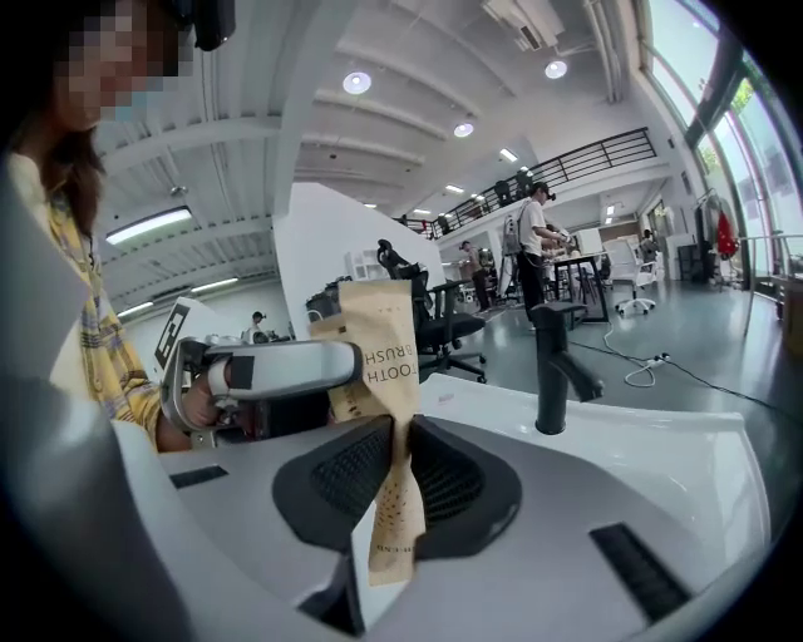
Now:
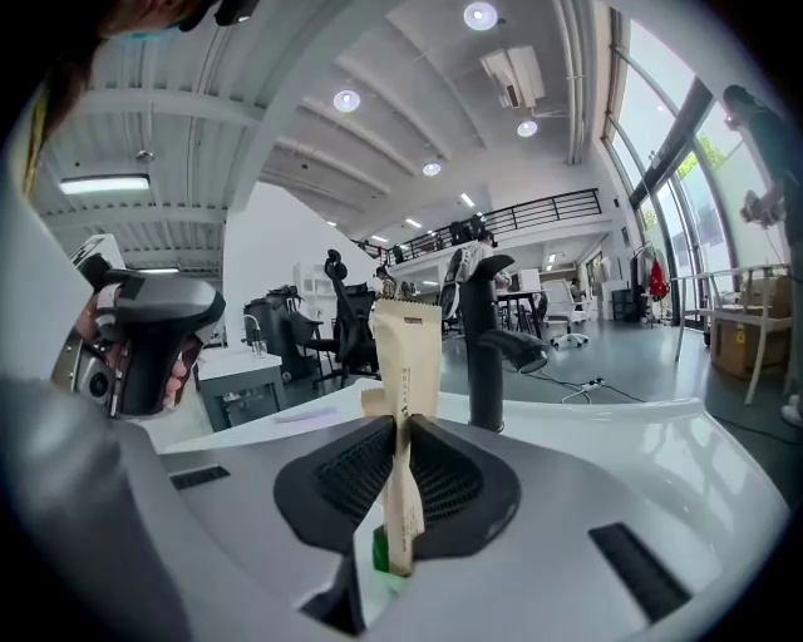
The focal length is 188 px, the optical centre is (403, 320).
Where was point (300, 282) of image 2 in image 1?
[353, 271]
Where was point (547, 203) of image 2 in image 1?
[596, 149]
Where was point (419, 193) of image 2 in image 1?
[455, 157]
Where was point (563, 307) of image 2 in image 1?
[628, 269]
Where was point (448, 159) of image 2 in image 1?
[479, 116]
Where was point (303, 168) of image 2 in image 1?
[331, 158]
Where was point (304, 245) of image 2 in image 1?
[349, 232]
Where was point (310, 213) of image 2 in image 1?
[350, 201]
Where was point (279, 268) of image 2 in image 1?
[330, 260]
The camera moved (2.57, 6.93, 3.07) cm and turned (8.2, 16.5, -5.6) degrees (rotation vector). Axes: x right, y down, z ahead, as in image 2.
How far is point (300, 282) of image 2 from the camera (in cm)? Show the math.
Match in image 1: (353, 271)
Lens distortion: too large to triangulate
Depth ≈ 325.1 cm
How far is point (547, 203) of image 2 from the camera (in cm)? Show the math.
Match in image 1: (596, 149)
Lens distortion: too large to triangulate
Depth ≈ 384.7 cm
